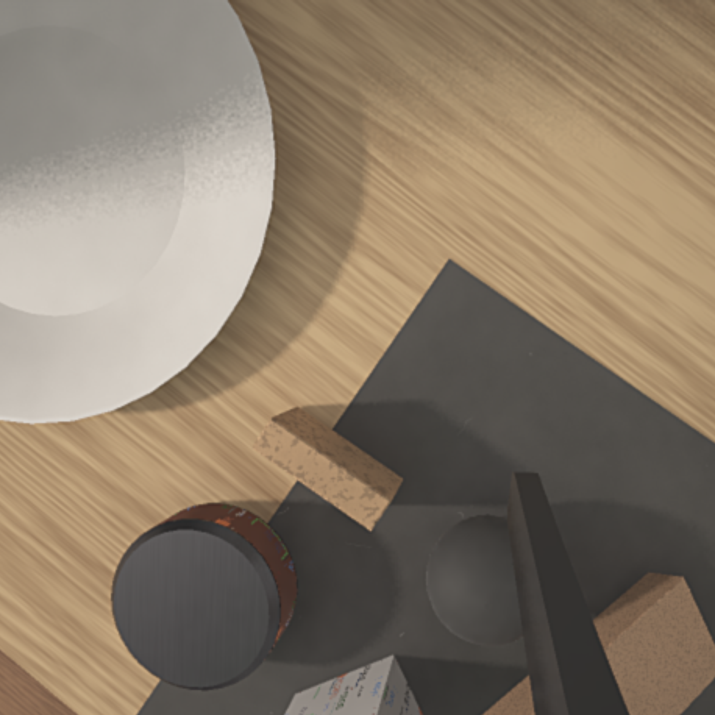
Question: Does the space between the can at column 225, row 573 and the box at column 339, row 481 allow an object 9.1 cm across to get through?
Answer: no

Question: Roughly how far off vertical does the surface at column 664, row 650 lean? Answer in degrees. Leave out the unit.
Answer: 55

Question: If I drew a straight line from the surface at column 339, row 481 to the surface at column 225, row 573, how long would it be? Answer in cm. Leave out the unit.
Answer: 7.3

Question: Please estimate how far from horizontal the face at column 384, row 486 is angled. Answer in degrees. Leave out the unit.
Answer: 89

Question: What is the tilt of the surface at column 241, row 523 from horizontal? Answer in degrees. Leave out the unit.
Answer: 90

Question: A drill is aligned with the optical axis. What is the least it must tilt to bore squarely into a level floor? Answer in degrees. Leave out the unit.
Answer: 12

